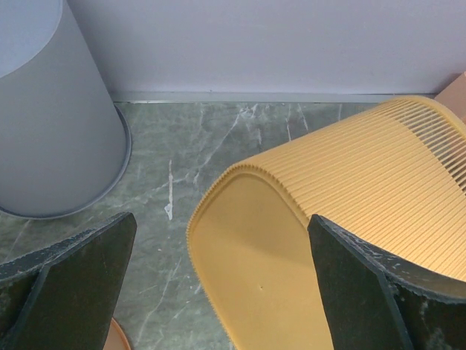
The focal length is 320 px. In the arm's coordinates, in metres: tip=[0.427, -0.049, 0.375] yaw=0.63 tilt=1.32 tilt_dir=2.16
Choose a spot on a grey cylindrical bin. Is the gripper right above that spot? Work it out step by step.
Grey cylindrical bin: at (9, 104)
Spot straight below the gripper: (194, 293)
Error right in the picture ≈ -0.184 m
Error up in the picture ≈ 0.136 m
Picture right, in the arm's axes = (cos(yaw), sin(yaw)) = (cos(0.63), sin(0.63)) = (0.808, 0.589)
Picture up, in the arm's axes = (-sin(yaw), cos(yaw)) = (-0.589, 0.808)
Move = error right × picture right + error up × picture up = -0.184 × (0.808, 0.589) + 0.136 × (-0.589, 0.808) = (-0.229, 0.002) m
Target = tip + move = (0.427, -0.049) + (-0.229, 0.002) = (0.198, -0.047) m
Length of the move = √((-0.229)² + 0.002²) = 0.229 m
Lined up (within 0.02 m)? 0.229 ≥ 0.02, so no
